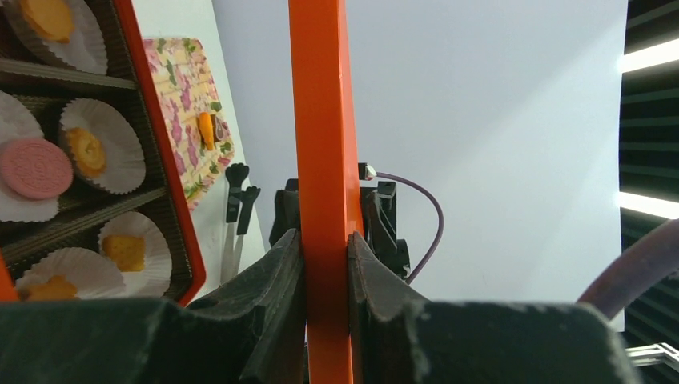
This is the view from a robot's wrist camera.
How far off is point 515,168 from whoever took this picture?
A) 40.5 centimetres
B) 81.7 centimetres
C) 20.0 centimetres

B

camera to point 561,113 distance pls
A) 200.3 centimetres
B) 79.5 centimetres
C) 126.2 centimetres
D) 318.1 centimetres

B

Could you estimate how far point 443,91 is from the camera?
A) 39.3 centimetres
B) 79.9 centimetres

B

Tell me the distance from the viewpoint to point 112,286.
A) 48.3 centimetres
B) 130.8 centimetres
C) 79.5 centimetres
D) 29.4 centimetres

D

Depth reading at point 451,61?
A) 153.4 centimetres
B) 78.9 centimetres

B

Point 159,34 — depth?
A) 151.1 centimetres
B) 103.7 centimetres
C) 71.1 centimetres
D) 48.8 centimetres

D

